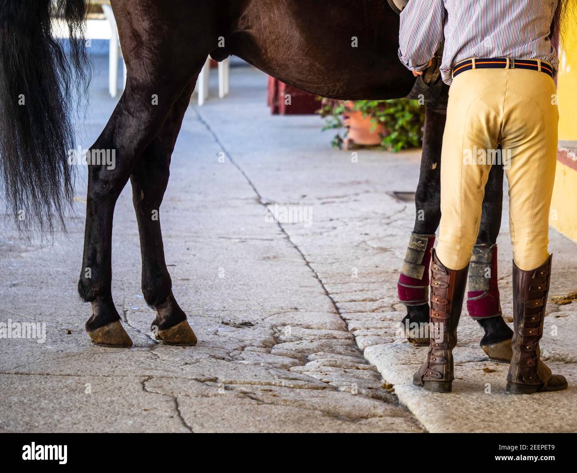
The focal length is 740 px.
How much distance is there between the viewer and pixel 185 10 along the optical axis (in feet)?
8.88

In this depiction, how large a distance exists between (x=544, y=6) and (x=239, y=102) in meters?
10.2

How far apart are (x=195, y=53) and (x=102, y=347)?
1.19m

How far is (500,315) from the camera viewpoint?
2902 millimetres

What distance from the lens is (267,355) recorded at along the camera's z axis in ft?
9.80

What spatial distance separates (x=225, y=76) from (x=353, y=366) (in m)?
10.3

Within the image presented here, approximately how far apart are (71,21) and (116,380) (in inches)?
55.9

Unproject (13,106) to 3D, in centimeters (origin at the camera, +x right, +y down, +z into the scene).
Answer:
(-104, -49, 280)

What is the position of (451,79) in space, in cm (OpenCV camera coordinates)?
(54, -52, 247)

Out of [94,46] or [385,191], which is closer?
[385,191]

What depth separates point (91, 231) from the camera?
2883 millimetres

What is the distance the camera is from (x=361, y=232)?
514cm

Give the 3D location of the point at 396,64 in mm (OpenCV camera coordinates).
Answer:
(397, -634, 2744)

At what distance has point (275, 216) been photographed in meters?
5.59

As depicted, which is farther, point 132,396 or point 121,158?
point 121,158

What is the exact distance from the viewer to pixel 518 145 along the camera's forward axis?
7.57ft

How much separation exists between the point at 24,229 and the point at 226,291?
1053 mm

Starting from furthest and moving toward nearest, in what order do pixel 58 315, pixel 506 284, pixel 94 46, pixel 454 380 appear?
pixel 94 46
pixel 506 284
pixel 58 315
pixel 454 380

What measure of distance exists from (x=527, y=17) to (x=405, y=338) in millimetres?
1462

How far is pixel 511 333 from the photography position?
9.50 feet

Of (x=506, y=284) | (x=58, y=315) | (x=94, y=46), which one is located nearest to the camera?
(x=58, y=315)

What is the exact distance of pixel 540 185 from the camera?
2.30 meters

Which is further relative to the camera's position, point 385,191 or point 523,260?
point 385,191
